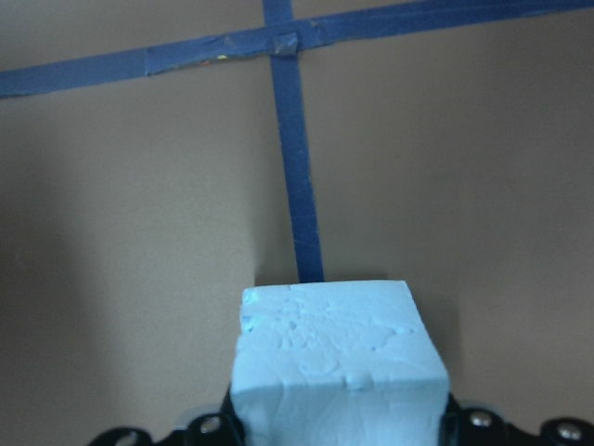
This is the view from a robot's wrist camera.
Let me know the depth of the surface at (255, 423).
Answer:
Roughly 0.112 m.
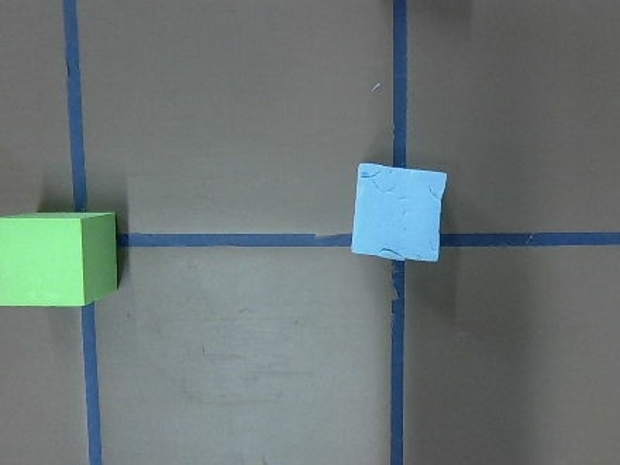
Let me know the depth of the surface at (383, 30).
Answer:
Roughly 0.484 m.
